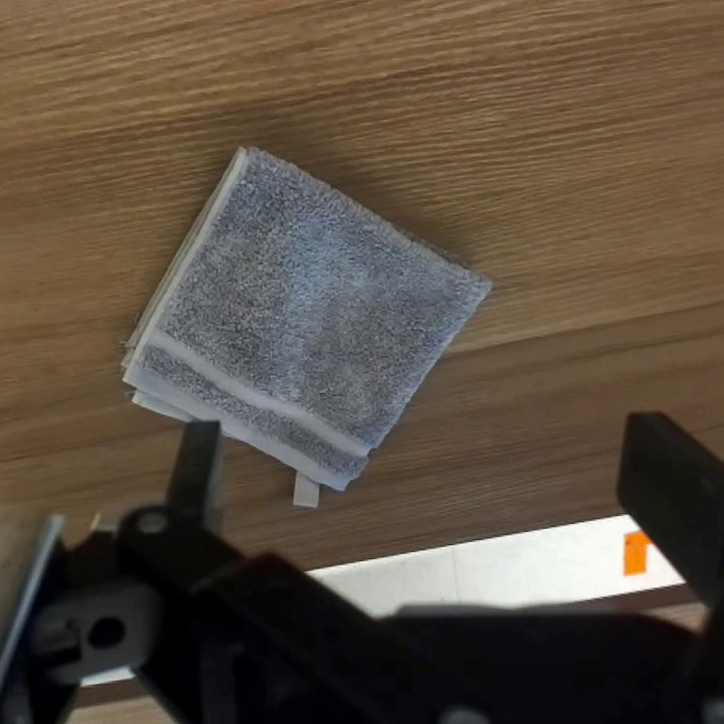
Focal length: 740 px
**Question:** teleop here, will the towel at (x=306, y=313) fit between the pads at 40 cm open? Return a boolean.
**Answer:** True

